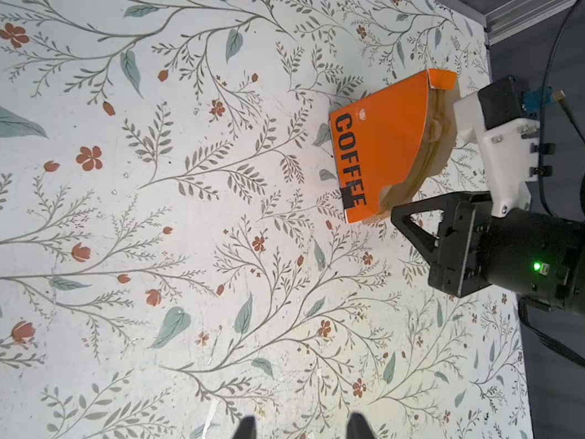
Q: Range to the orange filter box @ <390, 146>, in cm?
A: 34.3 cm.
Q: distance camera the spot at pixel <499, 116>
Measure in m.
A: 0.266 m.
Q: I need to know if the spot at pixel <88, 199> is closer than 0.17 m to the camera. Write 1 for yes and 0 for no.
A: 0
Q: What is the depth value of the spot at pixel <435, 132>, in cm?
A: 32.8 cm.
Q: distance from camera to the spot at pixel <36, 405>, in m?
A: 0.229 m.
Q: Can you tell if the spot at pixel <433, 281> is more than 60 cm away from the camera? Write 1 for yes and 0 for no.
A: 0
